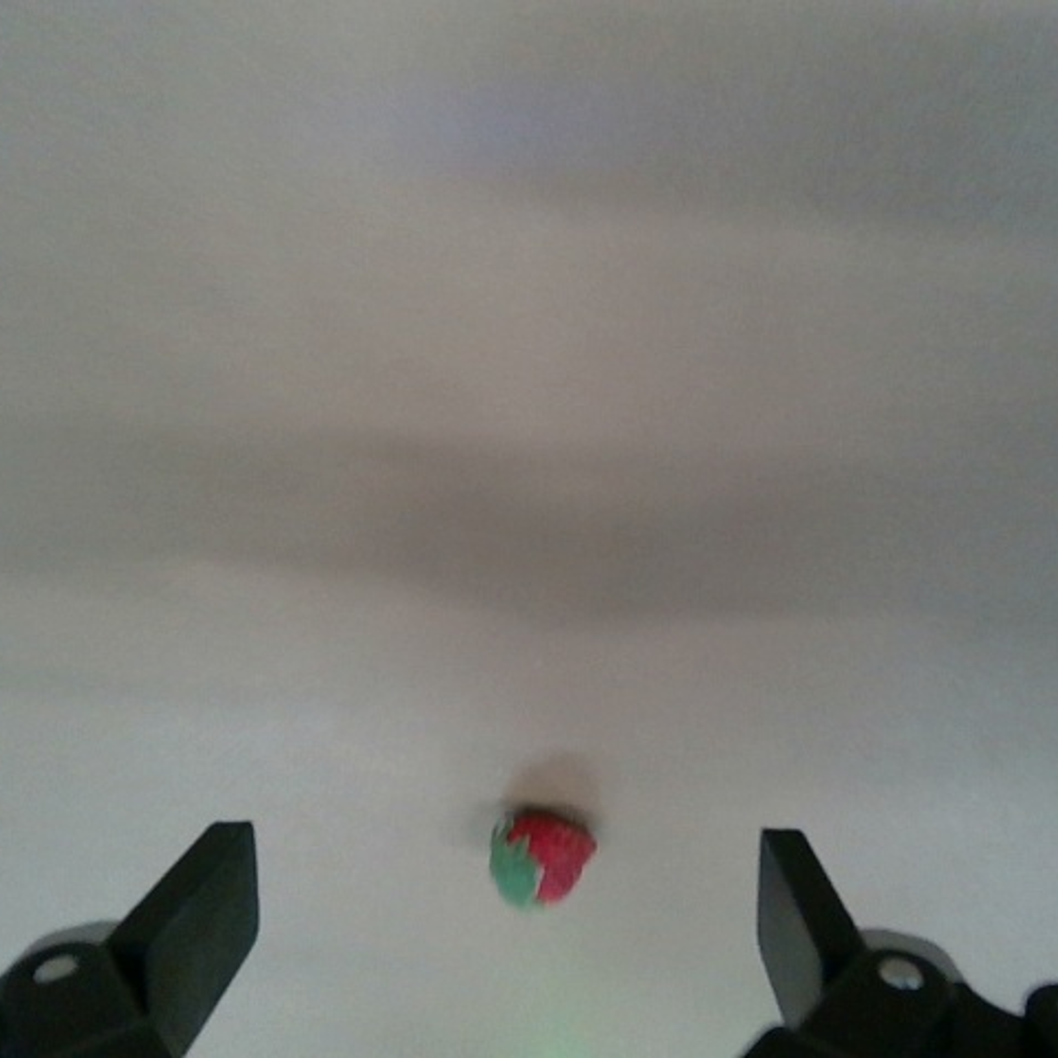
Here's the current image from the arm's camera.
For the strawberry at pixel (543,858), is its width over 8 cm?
no
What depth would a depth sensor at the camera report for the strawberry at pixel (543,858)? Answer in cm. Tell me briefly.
Roughly 28.0 cm from the viewpoint.
